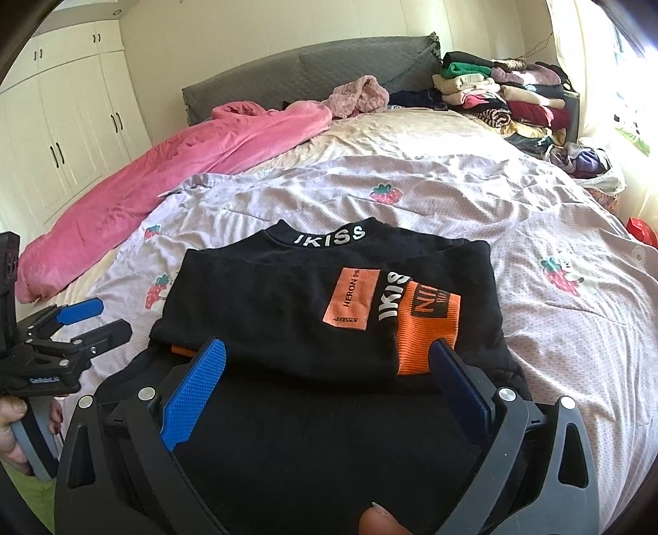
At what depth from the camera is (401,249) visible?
0.940 feet

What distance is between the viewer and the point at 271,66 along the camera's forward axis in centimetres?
148.4

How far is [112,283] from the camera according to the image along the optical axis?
37.7 centimetres

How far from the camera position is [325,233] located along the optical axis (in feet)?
1.173

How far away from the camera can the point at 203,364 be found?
8.8 cm

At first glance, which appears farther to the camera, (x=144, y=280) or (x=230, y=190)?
(x=230, y=190)

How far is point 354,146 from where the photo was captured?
73.9 cm

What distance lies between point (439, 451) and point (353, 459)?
0.059 metres

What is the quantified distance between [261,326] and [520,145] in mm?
1676

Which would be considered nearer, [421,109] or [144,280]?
[144,280]

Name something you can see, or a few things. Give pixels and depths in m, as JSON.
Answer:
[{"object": "bed", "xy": [473, 189], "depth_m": 0.351}]

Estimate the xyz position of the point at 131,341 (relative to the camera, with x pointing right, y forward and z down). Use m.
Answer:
(-0.266, 0.257, 0.097)

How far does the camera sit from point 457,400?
7.6 centimetres

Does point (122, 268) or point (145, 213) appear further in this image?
point (145, 213)

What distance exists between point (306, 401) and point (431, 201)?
0.324 meters

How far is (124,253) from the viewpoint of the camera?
19.09 inches

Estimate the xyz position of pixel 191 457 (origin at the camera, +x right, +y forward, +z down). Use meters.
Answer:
(-0.107, 0.136, 0.147)

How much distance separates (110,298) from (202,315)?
0.952ft
